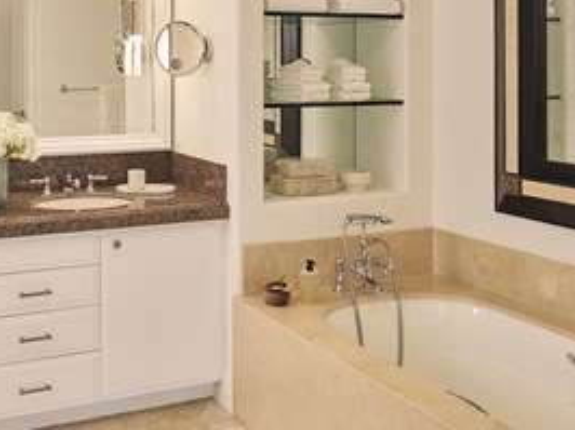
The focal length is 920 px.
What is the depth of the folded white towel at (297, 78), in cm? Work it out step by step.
Endpoints: (276, 78), (326, 83)
Actual size ≈ 18.1 cm
Apparent size = √((326 - 276)² + (83 - 78)²) = 50 px
Distance from the camera = focal length · actual size / apparent size = 920 · 18.1 / 50 = 333.0 cm
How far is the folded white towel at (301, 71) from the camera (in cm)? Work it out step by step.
Endpoints: (278, 70), (323, 70)
Actual size ≈ 16.1 cm
Apparent size = 323 - 278 = 45 px
Distance from the camera = focal length · actual size / apparent size = 920 · 16.1 / 45 = 329.2 cm
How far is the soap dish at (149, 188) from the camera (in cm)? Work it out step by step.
Endpoints: (115, 189), (176, 188)
Actual size ≈ 23.2 cm
Apparent size = √((176 - 115)² + (189 - 188)²) = 61 px
Distance from the camera = focal length · actual size / apparent size = 920 · 23.2 / 61 = 349.9 cm
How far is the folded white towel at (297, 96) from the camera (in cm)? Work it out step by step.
Endpoints: (271, 96), (329, 96)
Actual size ≈ 20.9 cm
Apparent size = 329 - 271 = 58 px
Distance from the camera = focal length · actual size / apparent size = 920 · 20.9 / 58 = 331.5 cm
